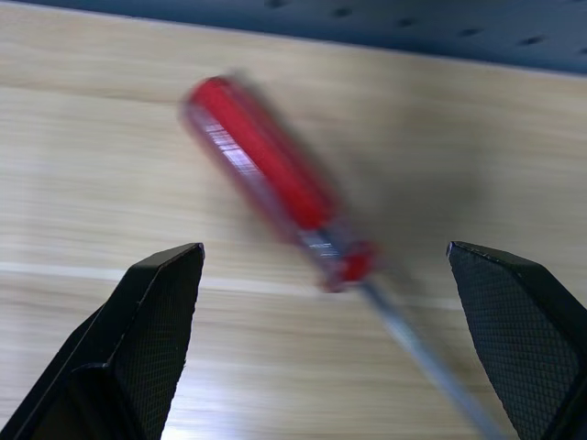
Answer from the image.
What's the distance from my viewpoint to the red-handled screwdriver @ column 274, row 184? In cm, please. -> Roughly 13.0 cm.
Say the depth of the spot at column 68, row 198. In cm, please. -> Roughly 13.8 cm.
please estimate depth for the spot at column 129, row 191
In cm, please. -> Roughly 14.0 cm.
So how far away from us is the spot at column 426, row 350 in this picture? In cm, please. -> Roughly 13.7 cm.
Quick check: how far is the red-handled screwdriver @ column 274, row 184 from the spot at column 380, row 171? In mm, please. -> Roughly 45 mm.
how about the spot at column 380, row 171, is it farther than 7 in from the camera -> No.
